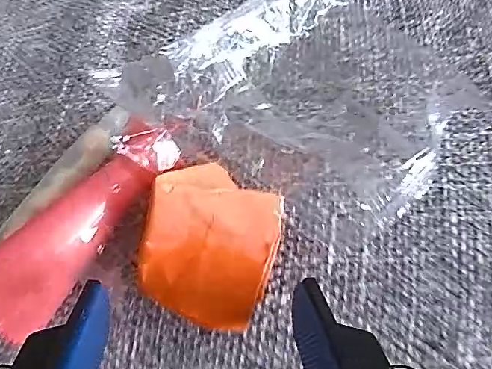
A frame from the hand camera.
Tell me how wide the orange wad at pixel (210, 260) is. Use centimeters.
about 3.9cm
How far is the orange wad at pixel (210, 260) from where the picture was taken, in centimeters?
about 13.1cm
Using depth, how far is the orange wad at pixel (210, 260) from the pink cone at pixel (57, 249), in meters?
about 0.054m
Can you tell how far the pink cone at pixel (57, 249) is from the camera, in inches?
about 5.8in
